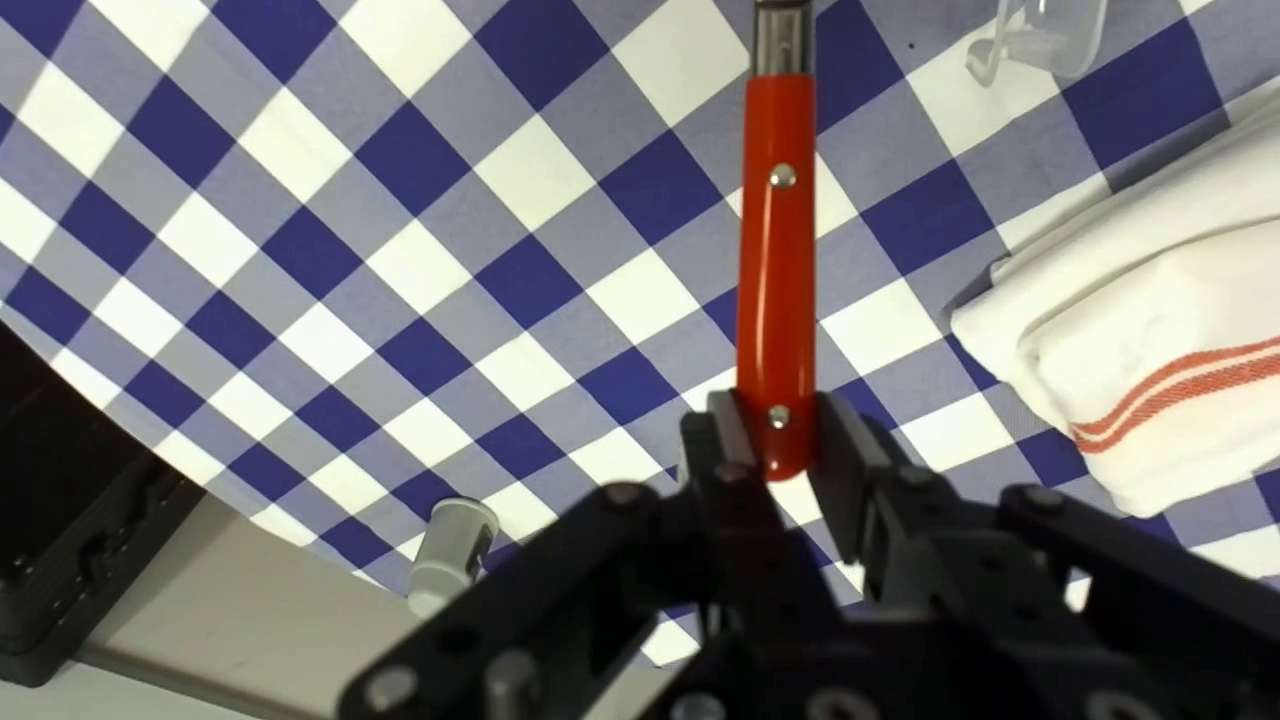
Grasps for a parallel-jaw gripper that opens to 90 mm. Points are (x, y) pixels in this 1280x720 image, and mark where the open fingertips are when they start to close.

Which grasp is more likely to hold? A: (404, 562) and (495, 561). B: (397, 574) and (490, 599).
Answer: A

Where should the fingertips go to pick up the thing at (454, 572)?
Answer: [[394, 543], [500, 570]]

